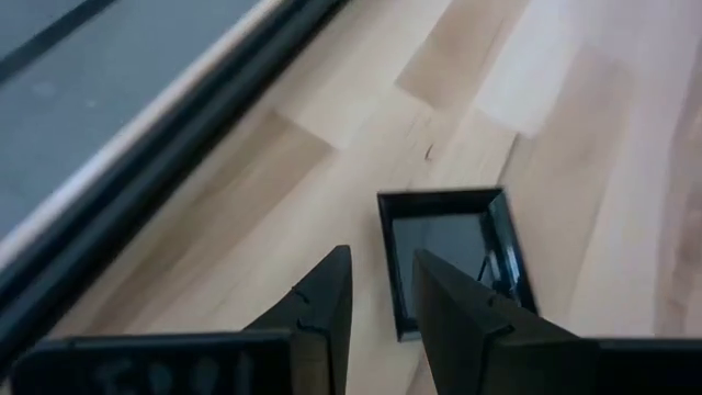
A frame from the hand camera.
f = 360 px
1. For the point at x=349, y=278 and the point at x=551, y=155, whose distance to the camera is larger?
the point at x=551, y=155
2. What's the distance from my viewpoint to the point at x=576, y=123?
about 20.7 cm
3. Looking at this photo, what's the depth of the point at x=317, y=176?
about 17.2 cm
